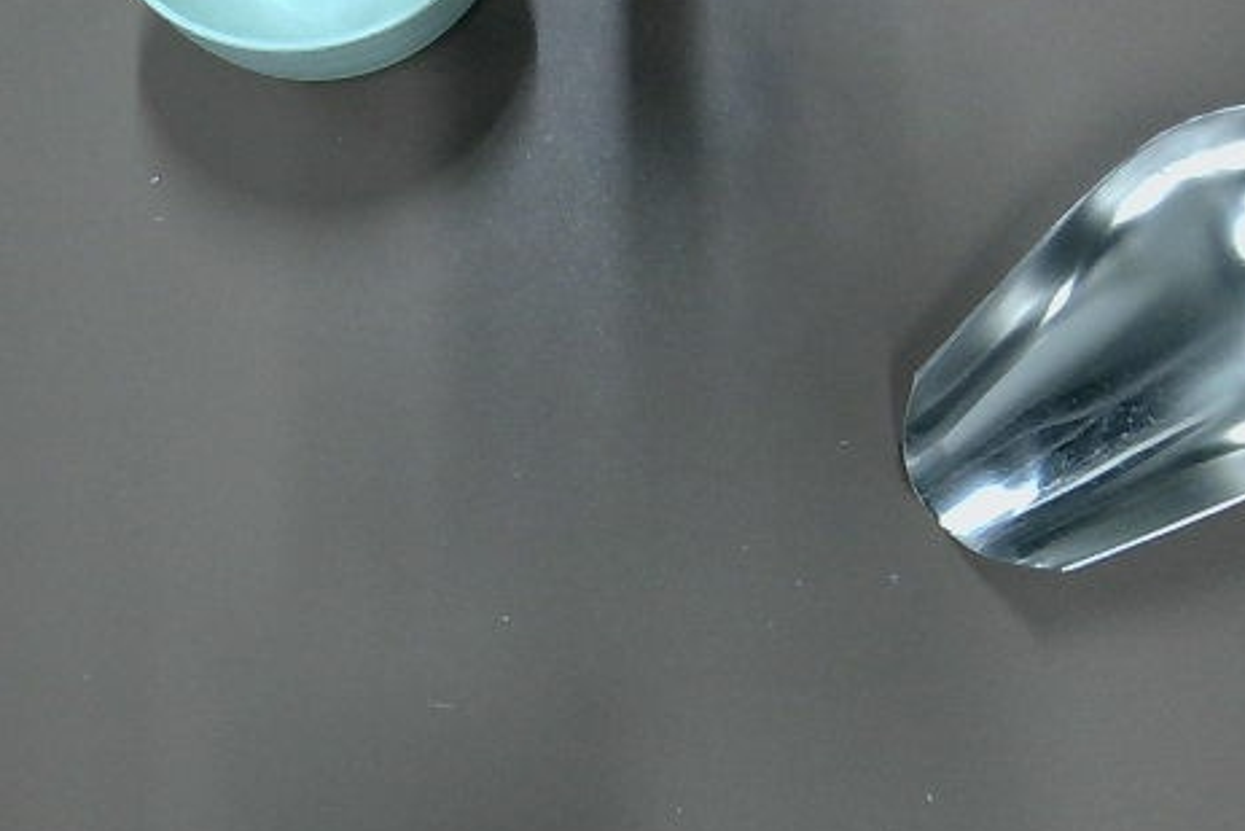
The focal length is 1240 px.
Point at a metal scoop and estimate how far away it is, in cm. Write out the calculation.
Pixel: (1128, 340)
Edge pixels: (1079, 201), (1212, 513)
Span in pixels = sqrt((1212 - 1079)^2 + (513 - 201)^2) = 339 px
Real span ≈ 9.3 cm
Distance from the camera = focal length * real span / span in pixels = 1240 * 9.3 / 339 = 34.0 cm
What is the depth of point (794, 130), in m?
0.393
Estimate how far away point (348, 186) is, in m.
0.408
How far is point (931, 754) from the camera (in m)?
0.354
